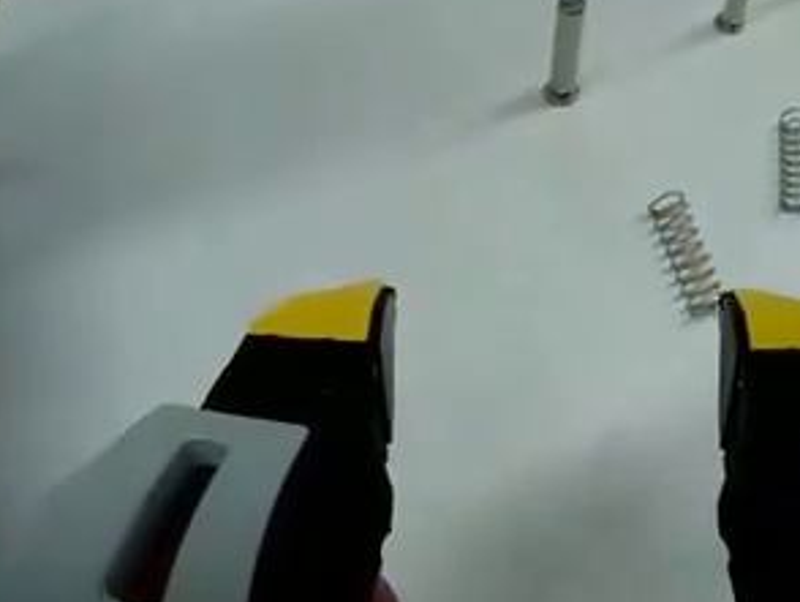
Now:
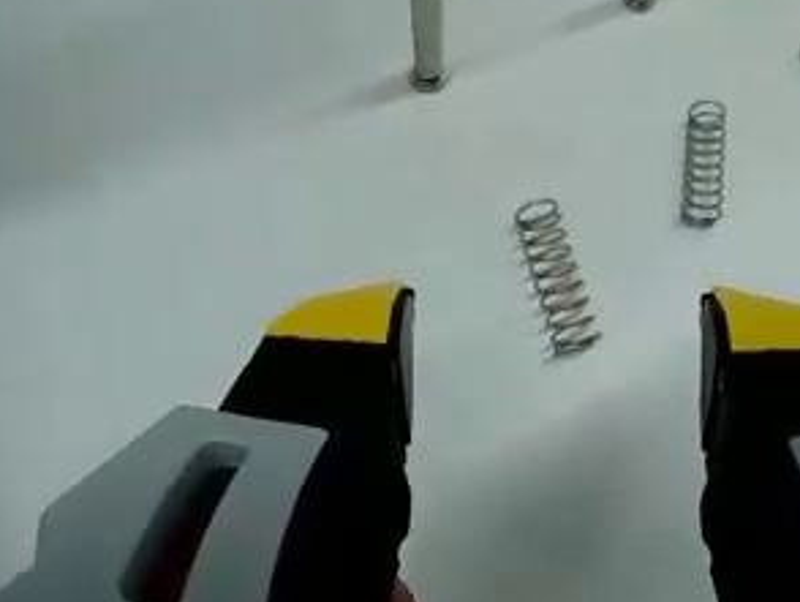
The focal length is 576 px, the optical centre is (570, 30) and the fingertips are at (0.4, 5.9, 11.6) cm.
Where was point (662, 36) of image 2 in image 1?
[751, 55]
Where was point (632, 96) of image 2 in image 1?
[728, 107]
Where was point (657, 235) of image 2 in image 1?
[760, 220]
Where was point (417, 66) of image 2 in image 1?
[552, 83]
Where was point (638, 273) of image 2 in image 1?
[746, 251]
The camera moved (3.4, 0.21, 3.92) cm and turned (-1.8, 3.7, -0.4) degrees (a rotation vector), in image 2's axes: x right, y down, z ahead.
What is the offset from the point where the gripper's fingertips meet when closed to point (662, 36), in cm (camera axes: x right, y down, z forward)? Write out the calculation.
Match in image 1: (751, 55)
Lens distortion: too large to triangulate
Depth by eye ≈ 26.8 cm
Right of the camera = (x − centre x) × depth ÷ focal length = (662 − 570) × 26.8 ÷ 576 = 4.3 cm
Down from the camera = (y − centre y) × depth ÷ focal length = (36 − 30) × 26.8 ÷ 576 = 0.3 cm
From the fingertips = (right, down, depth) − fingertips = (4.3, 0.3, 26.8) − (0.4, 5.9, 11.6) = (3.9, -5.6, 15.2) cm
Would closing now pinch that exact spot? no
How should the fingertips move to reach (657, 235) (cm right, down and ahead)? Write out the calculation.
Match in image 1: (760, 220)
Lens distortion: too large to triangulate
Depth by eye ≈ 19.2 cm
Right of the camera ≈ 3.0 cm
Down from the camera ≈ 7.2 cm
From the fingertips = (right, down, depth) − fingertips = (3.0, 7.2, 19.2) − (0.4, 5.9, 11.6) = (2.6, 1.3, 7.6) cm
Would closing now pinch that exact spot? no
